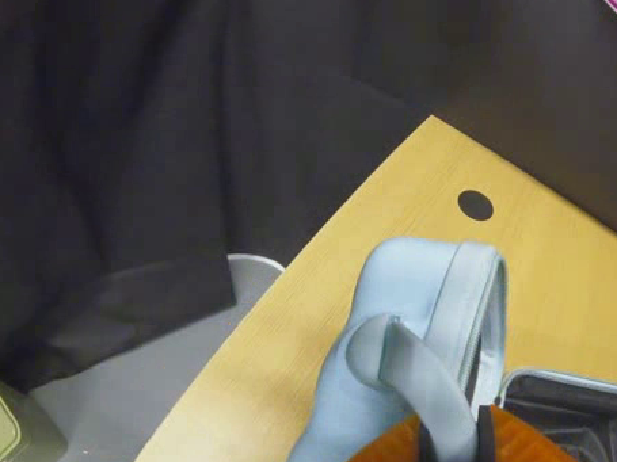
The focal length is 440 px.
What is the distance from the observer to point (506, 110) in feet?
1.835

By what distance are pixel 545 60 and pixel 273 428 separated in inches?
22.87

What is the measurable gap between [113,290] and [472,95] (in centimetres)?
85.4

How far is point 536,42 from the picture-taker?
17.82 inches

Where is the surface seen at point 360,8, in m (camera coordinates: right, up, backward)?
(0.048, 0.369, -0.564)

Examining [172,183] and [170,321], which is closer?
[172,183]

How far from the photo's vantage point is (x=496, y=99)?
0.555m

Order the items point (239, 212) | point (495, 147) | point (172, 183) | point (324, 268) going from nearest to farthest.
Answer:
point (324, 268)
point (495, 147)
point (172, 183)
point (239, 212)

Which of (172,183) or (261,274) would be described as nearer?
(172,183)

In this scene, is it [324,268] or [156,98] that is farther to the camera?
[156,98]

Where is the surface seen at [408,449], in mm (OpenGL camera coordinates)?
(24, -72, -109)

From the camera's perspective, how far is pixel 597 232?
592mm

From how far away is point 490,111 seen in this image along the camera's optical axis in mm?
579

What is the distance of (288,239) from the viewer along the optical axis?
1.109 meters

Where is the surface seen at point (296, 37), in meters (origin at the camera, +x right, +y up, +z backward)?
(-0.042, 0.340, -0.629)

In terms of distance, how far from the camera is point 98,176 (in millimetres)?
688

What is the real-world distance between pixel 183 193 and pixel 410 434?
0.787 meters

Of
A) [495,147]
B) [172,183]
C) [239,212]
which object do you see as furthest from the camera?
[239,212]

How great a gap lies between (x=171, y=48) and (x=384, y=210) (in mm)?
427

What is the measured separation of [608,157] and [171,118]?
69.3 cm

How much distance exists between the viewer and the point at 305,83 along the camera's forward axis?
701 millimetres

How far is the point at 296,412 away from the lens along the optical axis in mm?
382

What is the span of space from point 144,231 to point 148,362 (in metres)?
0.458
